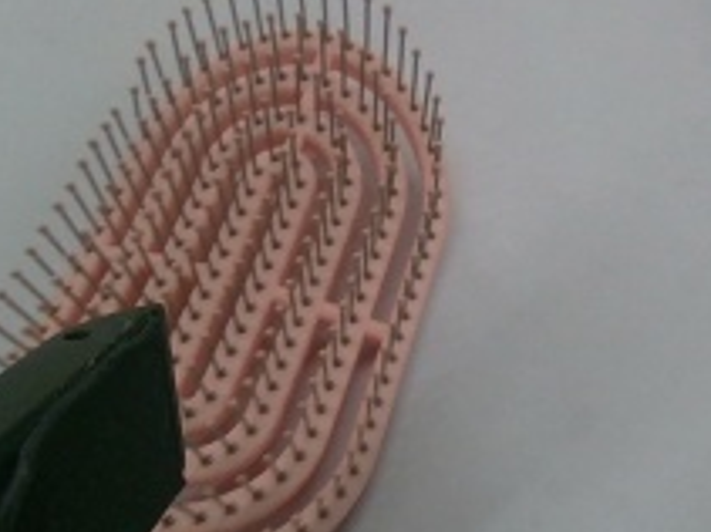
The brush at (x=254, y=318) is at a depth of 0.16 metres.
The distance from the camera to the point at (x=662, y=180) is 0.18 metres.
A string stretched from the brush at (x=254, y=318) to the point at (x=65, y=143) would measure 0.07 metres.
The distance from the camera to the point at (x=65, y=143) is 0.19 metres.
